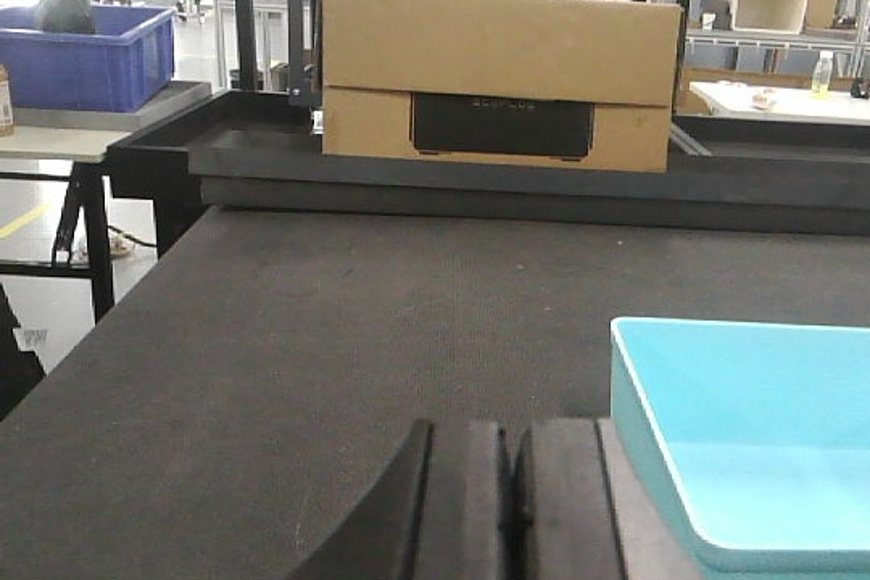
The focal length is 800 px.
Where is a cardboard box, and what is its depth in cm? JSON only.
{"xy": [435, 74], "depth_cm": 102.6}
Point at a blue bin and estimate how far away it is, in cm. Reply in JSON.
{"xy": [840, 472], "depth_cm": 57.7}
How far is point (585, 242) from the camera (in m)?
1.01
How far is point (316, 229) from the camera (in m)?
1.00
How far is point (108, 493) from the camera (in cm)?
51.5
